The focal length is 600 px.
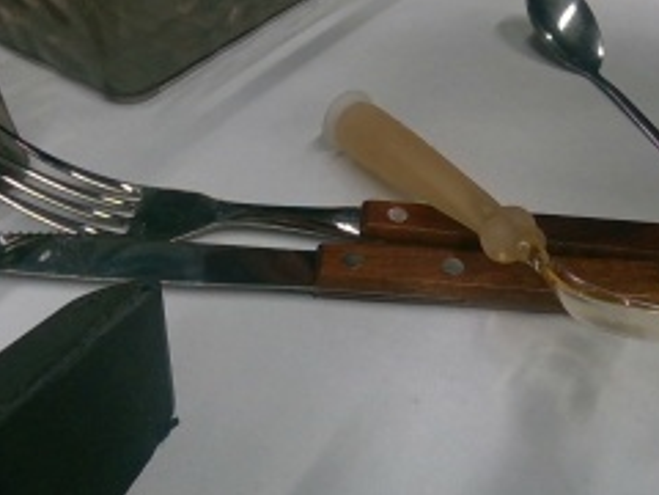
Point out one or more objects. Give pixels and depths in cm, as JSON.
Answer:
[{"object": "amber plastic spoon", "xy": [437, 182], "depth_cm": 16.8}, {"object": "wood-handled knife", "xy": [97, 259], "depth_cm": 16.7}, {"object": "metal spoon", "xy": [567, 20], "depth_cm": 24.8}, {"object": "fork", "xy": [78, 191], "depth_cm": 18.3}]

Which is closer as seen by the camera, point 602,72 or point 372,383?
point 372,383

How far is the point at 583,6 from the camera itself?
251mm

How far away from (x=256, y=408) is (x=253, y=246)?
50 millimetres

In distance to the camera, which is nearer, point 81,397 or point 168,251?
point 81,397

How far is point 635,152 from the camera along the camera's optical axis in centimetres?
21.1

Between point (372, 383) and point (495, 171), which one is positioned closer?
point (372, 383)

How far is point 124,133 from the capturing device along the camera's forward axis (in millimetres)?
208

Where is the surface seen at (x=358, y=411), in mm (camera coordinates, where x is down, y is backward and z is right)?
(39, -142, 7)

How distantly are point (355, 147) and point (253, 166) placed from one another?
0.03 metres

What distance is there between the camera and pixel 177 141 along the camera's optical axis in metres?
0.21

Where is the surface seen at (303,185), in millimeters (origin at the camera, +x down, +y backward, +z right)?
(-20, -194, -8)

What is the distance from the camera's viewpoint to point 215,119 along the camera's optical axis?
21.4 cm

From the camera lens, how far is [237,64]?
0.778 feet

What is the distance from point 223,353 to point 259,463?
0.03 metres

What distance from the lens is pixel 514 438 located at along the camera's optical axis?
0.452 ft

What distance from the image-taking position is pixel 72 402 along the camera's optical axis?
6.5 cm
